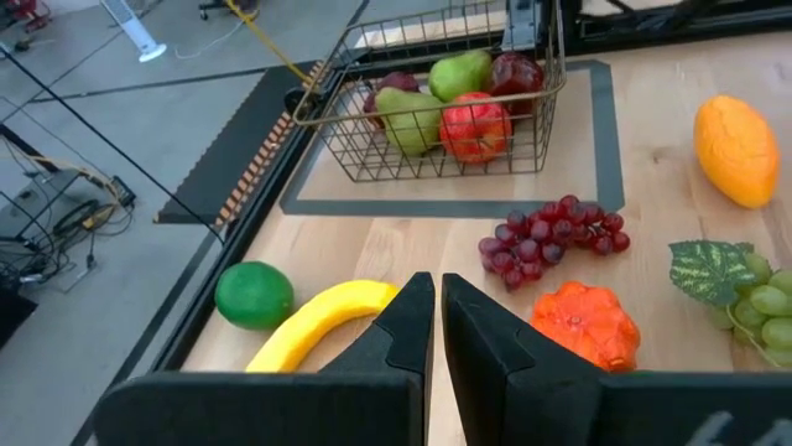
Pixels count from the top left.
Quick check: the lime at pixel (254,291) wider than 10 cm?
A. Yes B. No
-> B.
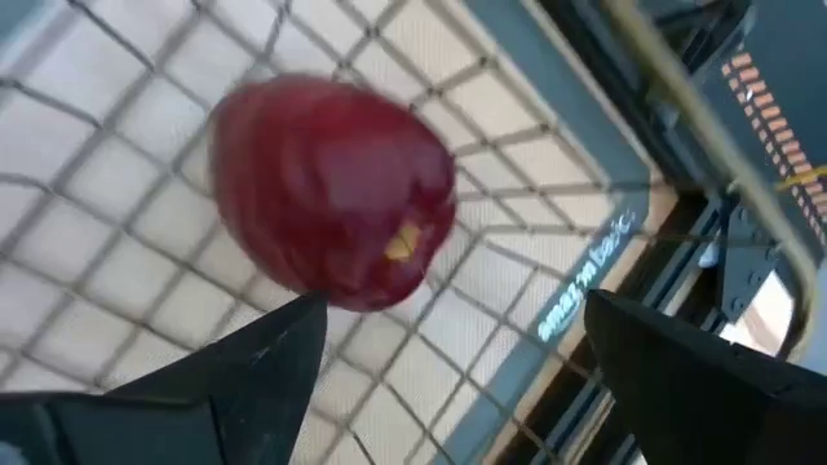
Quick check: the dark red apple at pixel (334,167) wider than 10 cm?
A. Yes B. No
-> B.
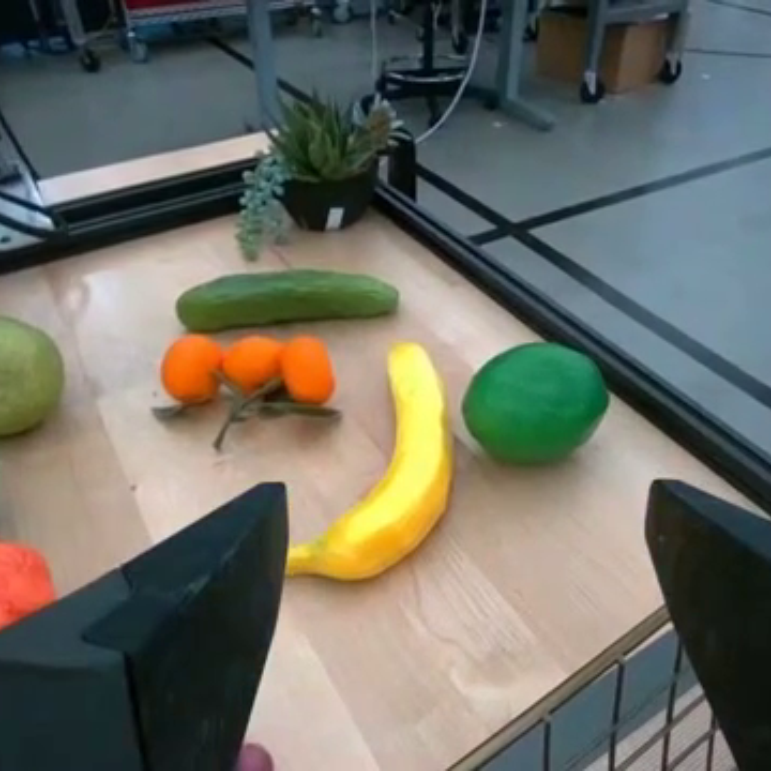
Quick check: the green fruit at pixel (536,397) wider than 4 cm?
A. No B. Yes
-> B.
